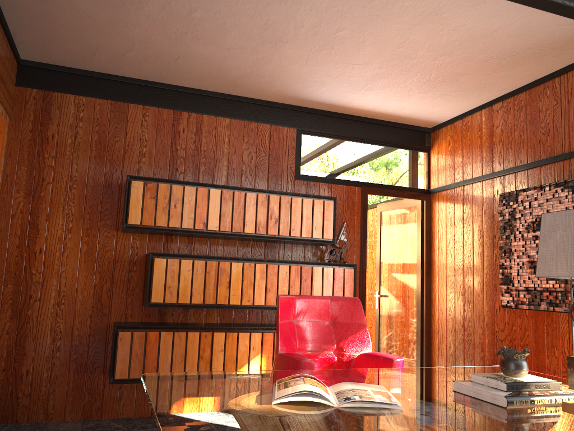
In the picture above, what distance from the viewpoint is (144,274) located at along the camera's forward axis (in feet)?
12.5

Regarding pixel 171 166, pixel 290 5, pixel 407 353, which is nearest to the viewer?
pixel 290 5

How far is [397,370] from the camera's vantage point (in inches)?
93.5

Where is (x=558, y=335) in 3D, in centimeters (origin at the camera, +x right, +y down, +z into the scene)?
(181, 80, 331)

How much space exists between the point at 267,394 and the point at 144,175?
8.43 feet

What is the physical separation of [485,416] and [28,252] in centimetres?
319

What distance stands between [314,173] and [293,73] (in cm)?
99

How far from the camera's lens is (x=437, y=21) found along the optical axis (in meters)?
2.91

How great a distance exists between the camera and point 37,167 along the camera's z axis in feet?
11.9

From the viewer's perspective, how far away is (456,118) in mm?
4491

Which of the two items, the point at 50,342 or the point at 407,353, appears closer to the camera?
the point at 50,342

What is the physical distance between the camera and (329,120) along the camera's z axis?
4497 millimetres

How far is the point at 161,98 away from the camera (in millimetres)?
3999

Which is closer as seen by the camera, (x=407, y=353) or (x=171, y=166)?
(x=171, y=166)

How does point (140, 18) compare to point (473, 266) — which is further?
point (473, 266)

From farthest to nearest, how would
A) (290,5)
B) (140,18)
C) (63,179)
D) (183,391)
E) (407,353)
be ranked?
(407,353)
(63,179)
(140,18)
(290,5)
(183,391)

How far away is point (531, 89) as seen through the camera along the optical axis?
3.71m

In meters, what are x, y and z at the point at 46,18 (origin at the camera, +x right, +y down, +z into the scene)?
(-1.49, -1.21, 3.07)

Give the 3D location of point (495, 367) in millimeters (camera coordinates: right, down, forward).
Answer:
(1077, 787, 2571)

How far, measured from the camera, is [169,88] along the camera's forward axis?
13.2 ft

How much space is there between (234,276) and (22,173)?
1699 mm

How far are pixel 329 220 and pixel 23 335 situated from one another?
7.88 feet

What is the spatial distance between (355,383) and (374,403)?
11.3 inches
